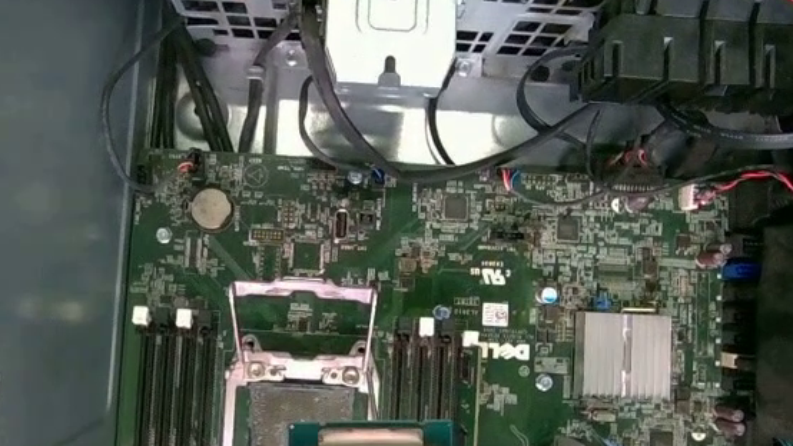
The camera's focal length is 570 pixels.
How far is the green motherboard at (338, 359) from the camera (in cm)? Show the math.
True size ~ 29.9 cm
Edges: (124, 350), (717, 377)
Size in the image = sqrt((717 - 124)**2 + (377 - 350)**2) = 594 px
Depth = focal length * true size / size in the image = 570 * 29.9 / 594 = 28.7 cm
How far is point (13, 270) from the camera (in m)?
0.186
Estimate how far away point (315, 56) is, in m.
0.218
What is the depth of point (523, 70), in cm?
31.3
